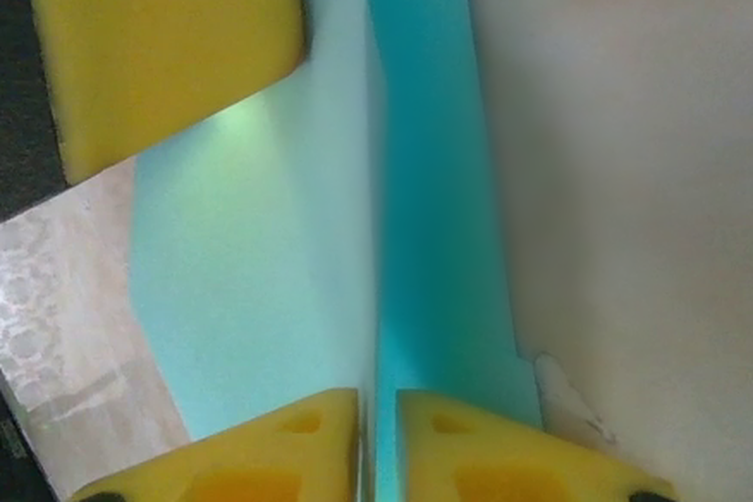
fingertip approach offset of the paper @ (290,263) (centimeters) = 3.2
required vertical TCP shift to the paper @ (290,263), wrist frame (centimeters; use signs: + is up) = +0.5
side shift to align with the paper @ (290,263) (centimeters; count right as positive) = -1.6
